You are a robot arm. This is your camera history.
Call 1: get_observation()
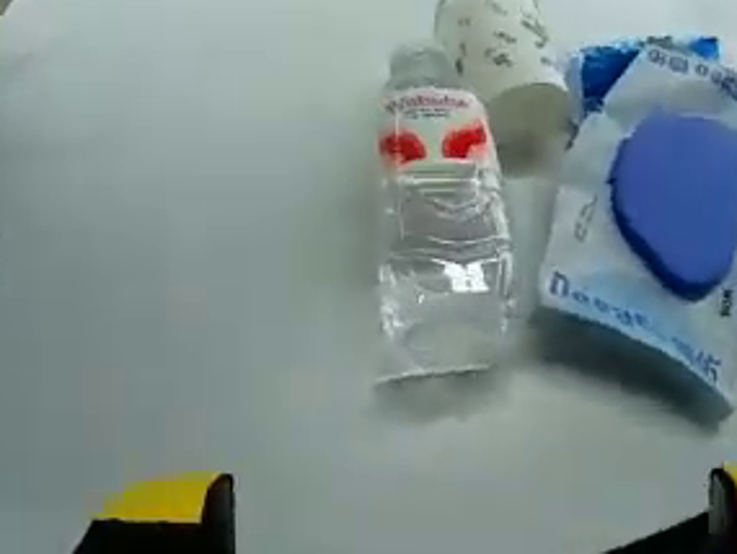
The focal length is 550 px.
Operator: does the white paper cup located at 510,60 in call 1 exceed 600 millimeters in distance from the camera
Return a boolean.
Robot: false
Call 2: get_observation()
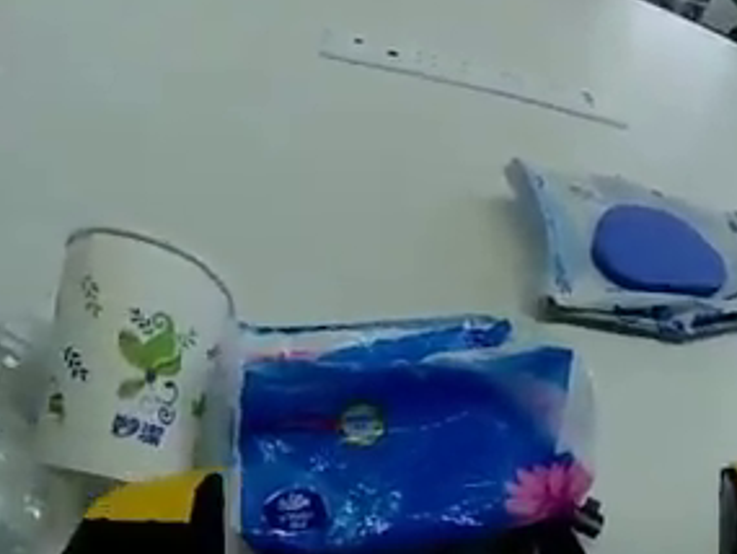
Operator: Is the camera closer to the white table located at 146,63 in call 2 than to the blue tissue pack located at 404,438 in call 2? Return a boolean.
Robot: false
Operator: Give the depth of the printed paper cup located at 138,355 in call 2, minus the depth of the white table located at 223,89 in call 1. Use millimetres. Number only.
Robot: -158
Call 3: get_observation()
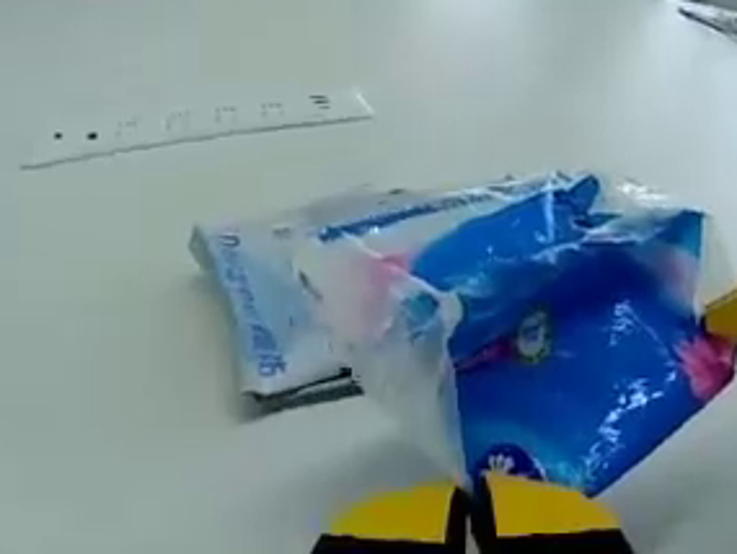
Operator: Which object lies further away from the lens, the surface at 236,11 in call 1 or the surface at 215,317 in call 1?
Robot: surface at 236,11 in call 1
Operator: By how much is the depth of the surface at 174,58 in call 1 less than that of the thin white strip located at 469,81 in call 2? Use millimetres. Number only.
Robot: 112
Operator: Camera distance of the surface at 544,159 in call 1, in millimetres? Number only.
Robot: 292
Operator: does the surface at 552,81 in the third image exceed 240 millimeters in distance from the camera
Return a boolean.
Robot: true
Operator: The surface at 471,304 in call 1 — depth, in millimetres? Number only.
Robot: 205
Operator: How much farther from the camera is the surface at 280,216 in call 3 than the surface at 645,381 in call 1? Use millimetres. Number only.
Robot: 103
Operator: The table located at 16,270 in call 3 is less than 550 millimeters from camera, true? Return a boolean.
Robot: true
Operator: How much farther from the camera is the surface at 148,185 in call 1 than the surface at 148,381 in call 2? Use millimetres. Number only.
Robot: 113
